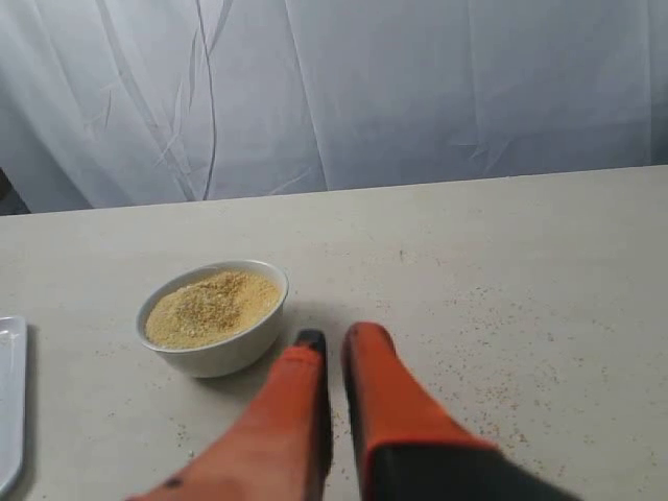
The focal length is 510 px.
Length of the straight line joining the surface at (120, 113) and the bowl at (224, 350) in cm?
Approximately 64.5 cm.

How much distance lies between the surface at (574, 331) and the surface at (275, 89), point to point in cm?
~56.3 cm

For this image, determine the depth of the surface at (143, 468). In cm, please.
Roughly 35.5 cm.

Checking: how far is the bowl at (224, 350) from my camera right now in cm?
It's about 37.2 cm away.

